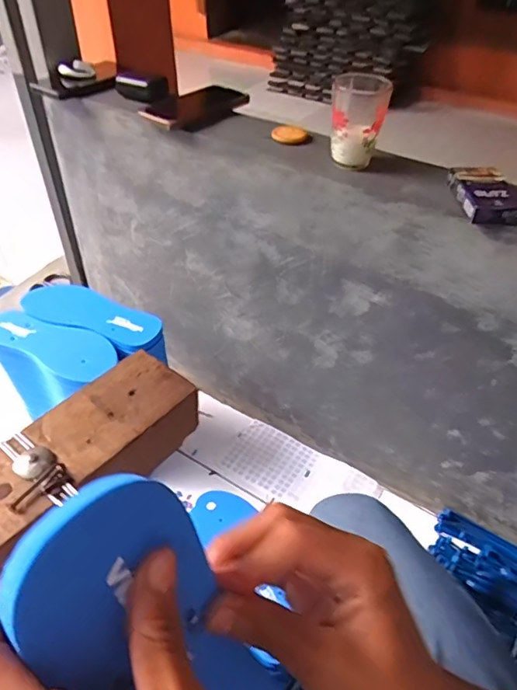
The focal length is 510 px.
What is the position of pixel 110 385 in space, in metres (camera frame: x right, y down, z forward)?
(-0.092, 0.025, 0.317)

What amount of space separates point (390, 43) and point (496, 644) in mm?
1893

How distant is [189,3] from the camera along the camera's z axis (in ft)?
7.302

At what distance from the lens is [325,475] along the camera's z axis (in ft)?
2.944

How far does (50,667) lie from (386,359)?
61.5cm

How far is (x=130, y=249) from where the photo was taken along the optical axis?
915 mm

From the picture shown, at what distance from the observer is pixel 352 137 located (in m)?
0.597

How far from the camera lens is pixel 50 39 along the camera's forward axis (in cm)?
77.1

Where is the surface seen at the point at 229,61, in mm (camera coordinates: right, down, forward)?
(-127, -1233, 2232)

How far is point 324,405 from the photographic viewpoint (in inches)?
33.65

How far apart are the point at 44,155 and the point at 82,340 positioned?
1.307 feet

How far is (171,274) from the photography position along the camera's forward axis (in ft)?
2.912

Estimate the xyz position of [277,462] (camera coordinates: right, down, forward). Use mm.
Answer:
(34, 212, 924)

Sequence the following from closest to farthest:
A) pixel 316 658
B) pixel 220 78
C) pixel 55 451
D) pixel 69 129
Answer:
pixel 316 658, pixel 55 451, pixel 69 129, pixel 220 78

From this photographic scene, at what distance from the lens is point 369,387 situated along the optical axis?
2.541 feet

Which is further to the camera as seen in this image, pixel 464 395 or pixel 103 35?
pixel 103 35

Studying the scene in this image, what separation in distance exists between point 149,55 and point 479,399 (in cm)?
92.5

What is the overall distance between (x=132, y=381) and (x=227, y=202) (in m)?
0.461

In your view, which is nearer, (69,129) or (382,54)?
(69,129)

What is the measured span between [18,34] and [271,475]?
2.670 ft

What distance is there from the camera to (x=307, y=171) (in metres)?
0.629

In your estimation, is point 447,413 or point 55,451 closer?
point 55,451

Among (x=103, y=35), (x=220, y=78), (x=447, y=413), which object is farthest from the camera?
(x=220, y=78)
